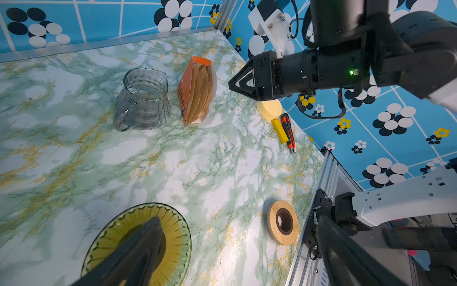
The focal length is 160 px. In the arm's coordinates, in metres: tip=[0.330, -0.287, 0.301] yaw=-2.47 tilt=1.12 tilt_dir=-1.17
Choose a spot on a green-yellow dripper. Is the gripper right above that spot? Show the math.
Green-yellow dripper: at (173, 237)
Spot straight below the gripper: (183, 235)
Error right in the image ≈ -0.008 m
Error up in the image ≈ -0.002 m
Image right, in the arm's axes = (cos(yaw), sin(yaw)) = (cos(-2.47), sin(-2.47)) = (-0.783, -0.622)
Image up, in the arm's axes = (-sin(yaw), cos(yaw)) = (0.622, -0.783)
Move = error right * image right + error up * image up = -0.008 * (-0.783, -0.622) + (-0.002) * (0.622, -0.783) = (0.005, 0.007) m
New position = tip + move = (0.330, -0.287) + (0.005, 0.007) = (0.335, -0.280) m
Length of the move = sqrt(0.005^2 + 0.007^2) = 0.009 m
Lined up (within 0.02 m)? 0.009 < 0.02, so yes
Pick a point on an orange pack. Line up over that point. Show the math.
Orange pack: at (197, 94)
Spot straight below the gripper: (183, 235)
Error right in the image ≈ 0.003 m
Error up in the image ≈ 0.276 m
Image right, in the arm's axes = (cos(yaw), sin(yaw)) = (cos(-2.47), sin(-2.47)) = (-0.783, -0.622)
Image up, in the arm's axes = (-sin(yaw), cos(yaw)) = (0.622, -0.783)
Move = error right * image right + error up * image up = 0.003 * (-0.783, -0.622) + 0.276 * (0.622, -0.783) = (0.169, -0.218) m
New position = tip + move = (0.330, -0.287) + (0.169, -0.218) = (0.499, -0.505) m
Length of the move = sqrt(0.169^2 + (-0.218)^2) = 0.276 m
Lined up already (within 0.02 m)? 0.276 >= 0.02, so no
